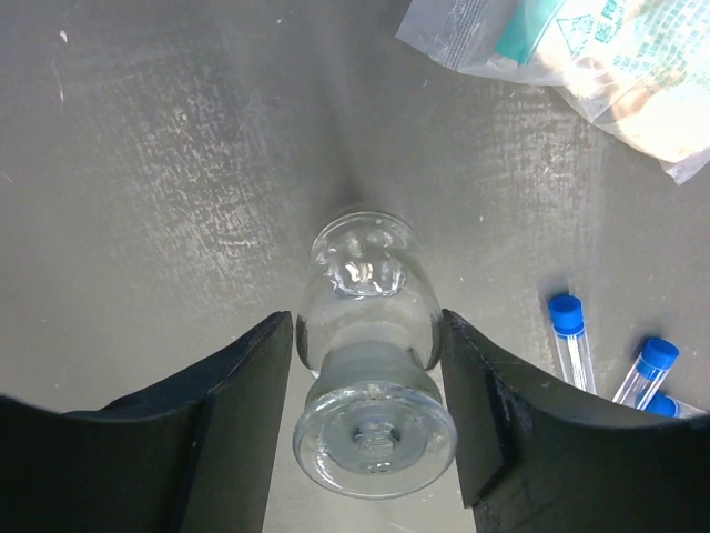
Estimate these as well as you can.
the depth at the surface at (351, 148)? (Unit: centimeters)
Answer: 15 centimeters
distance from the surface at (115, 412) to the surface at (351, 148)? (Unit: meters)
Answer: 0.11 meters
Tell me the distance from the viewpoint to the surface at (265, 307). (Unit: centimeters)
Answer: 19 centimeters
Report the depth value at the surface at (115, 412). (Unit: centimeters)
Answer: 6 centimeters
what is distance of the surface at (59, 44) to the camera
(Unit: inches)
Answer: 5 inches
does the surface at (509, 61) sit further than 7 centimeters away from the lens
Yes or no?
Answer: yes
